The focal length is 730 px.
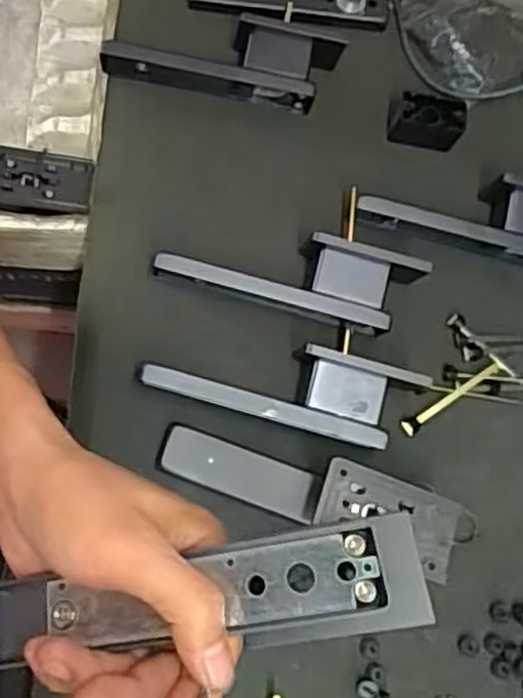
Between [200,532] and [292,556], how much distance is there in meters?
0.042

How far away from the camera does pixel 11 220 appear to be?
55.4 cm

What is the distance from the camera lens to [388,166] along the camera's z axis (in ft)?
1.905

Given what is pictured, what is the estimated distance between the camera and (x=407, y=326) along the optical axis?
53.6cm

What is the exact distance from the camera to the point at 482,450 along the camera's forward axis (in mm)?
530

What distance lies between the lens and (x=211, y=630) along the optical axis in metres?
0.285

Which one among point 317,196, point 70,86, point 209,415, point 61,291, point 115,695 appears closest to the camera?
point 115,695

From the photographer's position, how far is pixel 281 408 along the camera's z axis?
1.573ft

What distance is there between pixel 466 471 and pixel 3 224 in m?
0.390

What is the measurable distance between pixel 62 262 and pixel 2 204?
83 mm

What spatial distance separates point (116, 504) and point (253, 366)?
232 millimetres

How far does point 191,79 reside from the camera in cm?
55.5

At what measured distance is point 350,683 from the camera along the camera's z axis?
1.567 ft

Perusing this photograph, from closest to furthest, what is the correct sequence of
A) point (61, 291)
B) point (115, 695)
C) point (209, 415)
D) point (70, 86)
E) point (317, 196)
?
point (115, 695), point (209, 415), point (317, 196), point (70, 86), point (61, 291)

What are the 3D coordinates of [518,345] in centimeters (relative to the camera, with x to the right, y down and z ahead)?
(18.8, -0.4, 55.5)

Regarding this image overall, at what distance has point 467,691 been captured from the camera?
0.489 m

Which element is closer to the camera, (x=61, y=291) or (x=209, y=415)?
(x=209, y=415)

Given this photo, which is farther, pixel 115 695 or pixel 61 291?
pixel 61 291

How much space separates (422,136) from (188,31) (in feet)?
0.714

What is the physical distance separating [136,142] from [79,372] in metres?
0.186

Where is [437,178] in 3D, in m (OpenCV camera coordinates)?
(0.140, -0.137, 0.586)

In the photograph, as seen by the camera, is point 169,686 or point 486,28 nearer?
point 169,686

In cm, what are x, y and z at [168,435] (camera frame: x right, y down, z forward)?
(-6.3, 5.7, 48.8)
